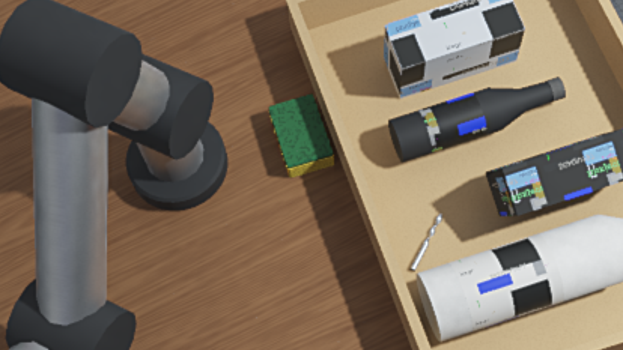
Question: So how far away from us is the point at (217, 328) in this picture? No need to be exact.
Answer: 1.4 m

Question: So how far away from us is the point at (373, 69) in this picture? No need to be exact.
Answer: 1.6 m

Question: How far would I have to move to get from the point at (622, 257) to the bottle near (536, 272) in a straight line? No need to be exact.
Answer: 0.1 m

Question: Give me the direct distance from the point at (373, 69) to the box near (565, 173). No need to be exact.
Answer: 0.3 m

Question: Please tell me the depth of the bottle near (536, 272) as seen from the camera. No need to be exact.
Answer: 1.4 m

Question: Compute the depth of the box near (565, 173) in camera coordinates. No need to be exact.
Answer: 1.4 m

